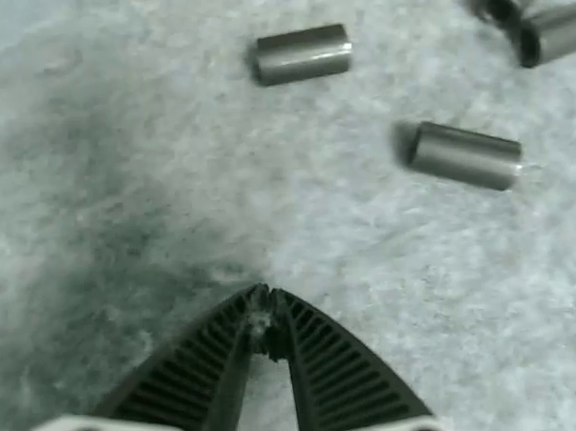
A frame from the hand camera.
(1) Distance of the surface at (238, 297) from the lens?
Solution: 119 millimetres
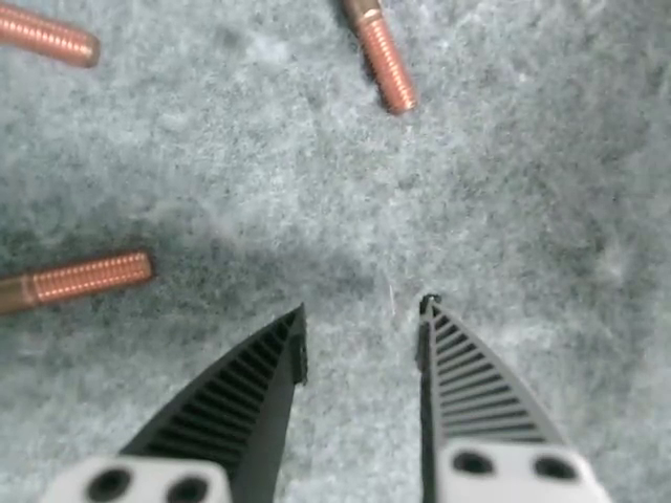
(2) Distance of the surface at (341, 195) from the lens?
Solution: 144 millimetres
